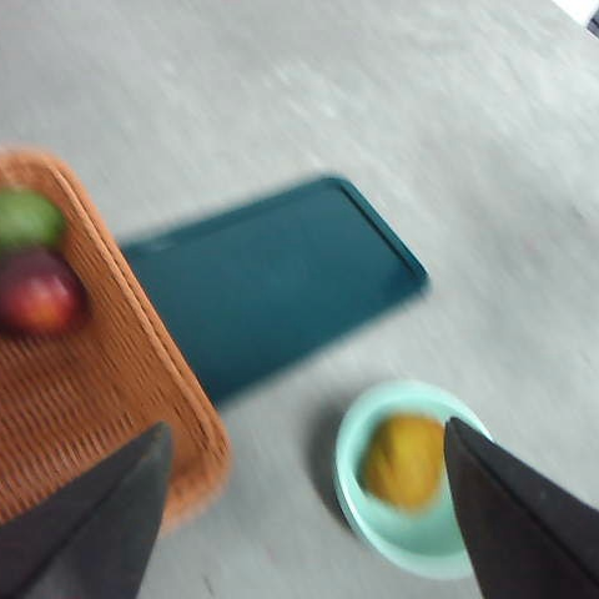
Q: how far is the hand from the green fruit at (3, 225) at the finger tips
Use centimetres. Round it.
A: 34cm
